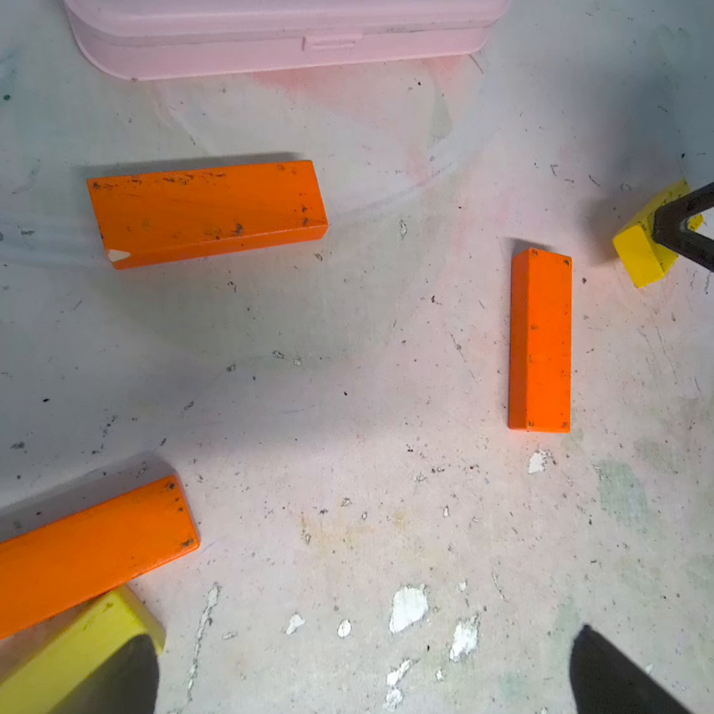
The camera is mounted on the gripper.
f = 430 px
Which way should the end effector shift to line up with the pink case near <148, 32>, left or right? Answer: left
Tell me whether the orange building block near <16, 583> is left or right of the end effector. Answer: left
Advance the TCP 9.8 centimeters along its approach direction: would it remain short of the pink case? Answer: yes
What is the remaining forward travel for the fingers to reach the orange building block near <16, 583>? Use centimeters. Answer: 4.2 centimeters
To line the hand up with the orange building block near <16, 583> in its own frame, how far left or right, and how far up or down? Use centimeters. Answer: 11.8 centimeters left, 3.2 centimeters down
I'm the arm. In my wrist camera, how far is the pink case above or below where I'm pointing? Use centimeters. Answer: 12.8 centimeters up
